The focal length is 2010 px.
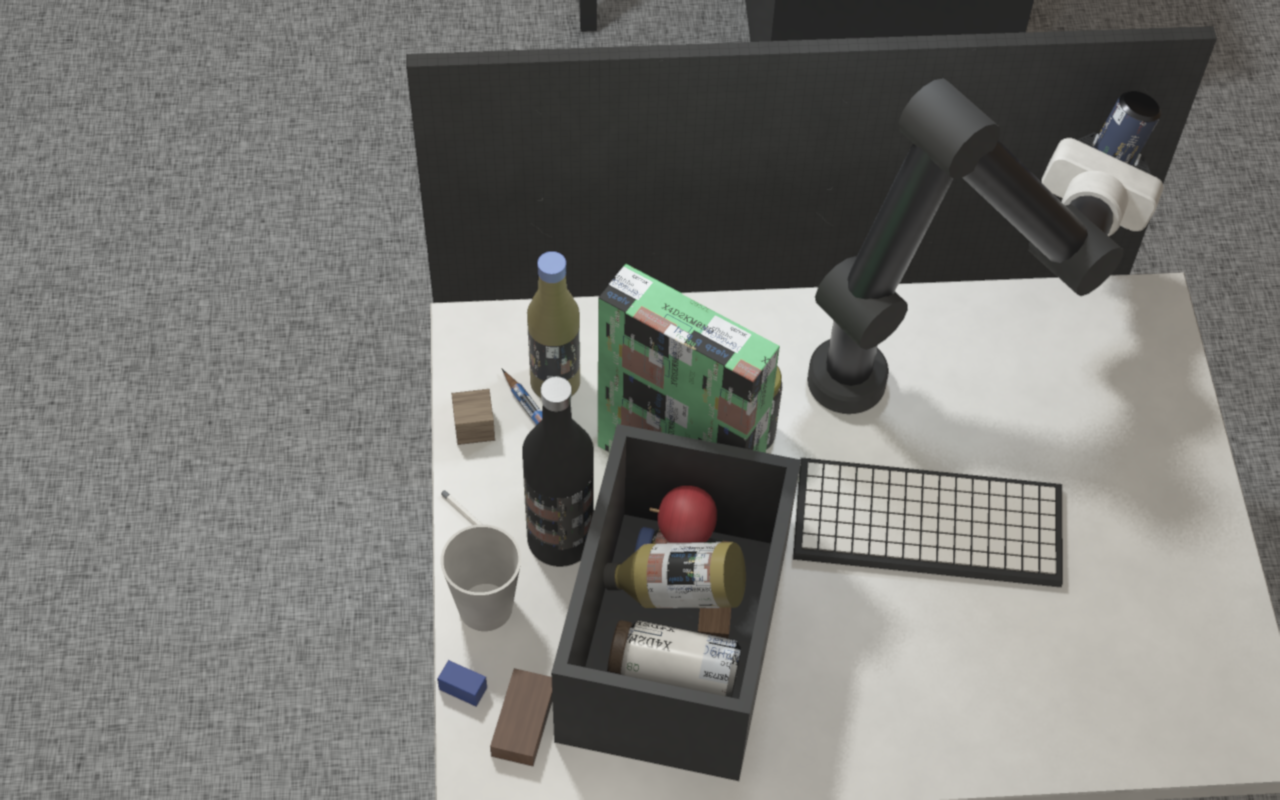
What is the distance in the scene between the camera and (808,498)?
2282 millimetres

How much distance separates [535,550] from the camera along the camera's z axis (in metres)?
2.238

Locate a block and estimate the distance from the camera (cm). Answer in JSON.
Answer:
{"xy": [462, 683], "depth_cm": 213.4}

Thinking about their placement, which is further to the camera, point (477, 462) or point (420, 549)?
point (420, 549)

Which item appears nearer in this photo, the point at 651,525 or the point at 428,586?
the point at 651,525

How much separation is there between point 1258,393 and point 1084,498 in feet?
3.492

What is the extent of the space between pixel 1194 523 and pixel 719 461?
573mm

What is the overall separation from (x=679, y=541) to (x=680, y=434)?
123 mm

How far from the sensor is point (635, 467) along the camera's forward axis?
7.188 feet

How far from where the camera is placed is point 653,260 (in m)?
2.657

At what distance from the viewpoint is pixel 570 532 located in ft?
7.171

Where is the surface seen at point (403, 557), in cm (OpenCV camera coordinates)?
(-35.9, 23.9, 305.1)

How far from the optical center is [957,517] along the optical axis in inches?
89.44

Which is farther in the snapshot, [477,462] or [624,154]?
[624,154]

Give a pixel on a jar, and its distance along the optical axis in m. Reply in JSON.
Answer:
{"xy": [674, 657], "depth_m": 2.106}

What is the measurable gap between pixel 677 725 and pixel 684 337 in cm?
39.4

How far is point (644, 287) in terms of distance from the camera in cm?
209.9

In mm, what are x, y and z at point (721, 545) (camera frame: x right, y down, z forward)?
(86, 153, 2113)

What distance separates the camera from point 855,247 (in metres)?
2.662
